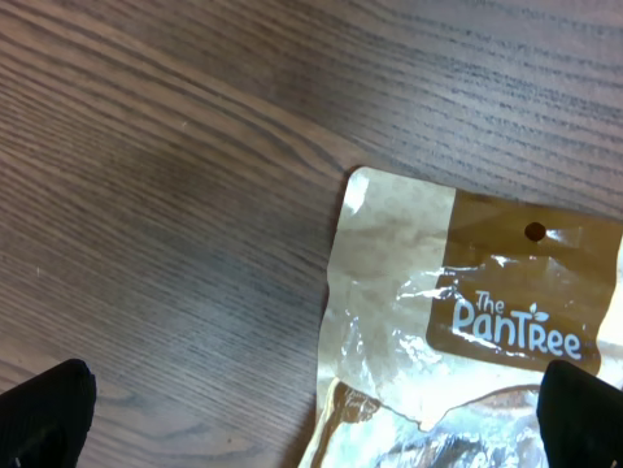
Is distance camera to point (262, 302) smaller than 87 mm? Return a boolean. False
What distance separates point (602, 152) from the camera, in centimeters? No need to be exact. ~18 cm
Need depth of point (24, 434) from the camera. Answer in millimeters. ~69 mm
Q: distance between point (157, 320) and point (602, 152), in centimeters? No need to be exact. ~22 cm
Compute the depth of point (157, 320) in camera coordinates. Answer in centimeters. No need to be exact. ~21 cm
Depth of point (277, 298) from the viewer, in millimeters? ~201 mm
